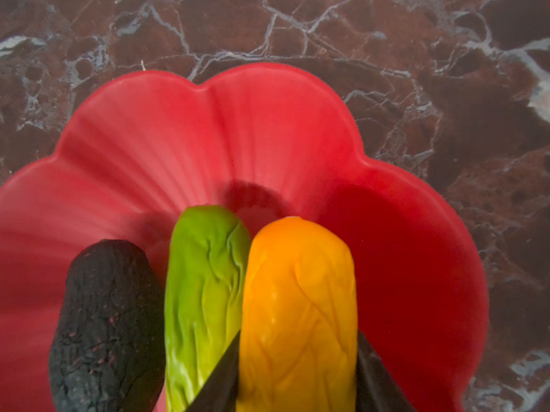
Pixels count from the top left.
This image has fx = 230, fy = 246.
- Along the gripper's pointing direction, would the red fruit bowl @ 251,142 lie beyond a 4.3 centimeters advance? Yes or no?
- Yes
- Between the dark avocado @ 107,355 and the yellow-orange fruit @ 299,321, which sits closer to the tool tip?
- The yellow-orange fruit sits closer.
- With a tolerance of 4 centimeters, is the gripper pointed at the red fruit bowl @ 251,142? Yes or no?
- No
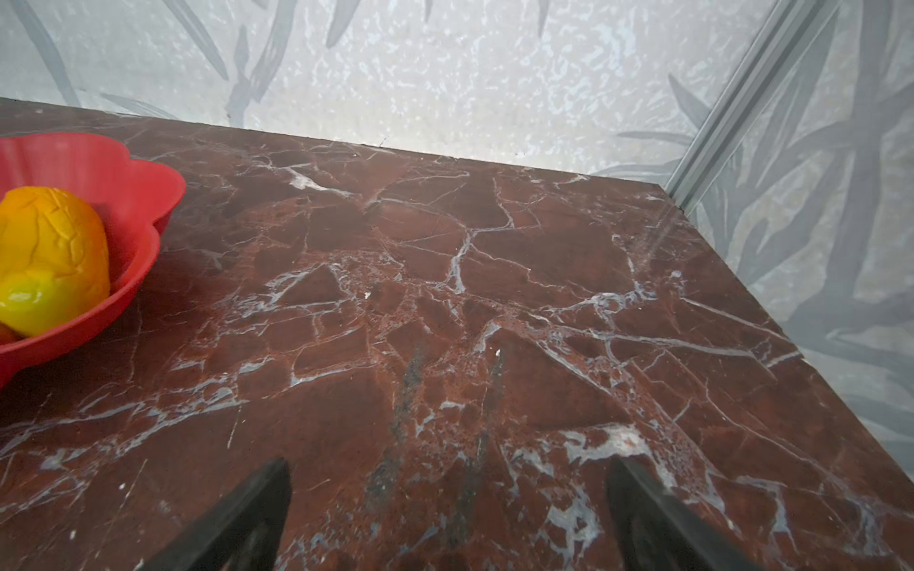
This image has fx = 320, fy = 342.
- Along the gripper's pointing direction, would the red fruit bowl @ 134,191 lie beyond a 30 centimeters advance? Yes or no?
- No
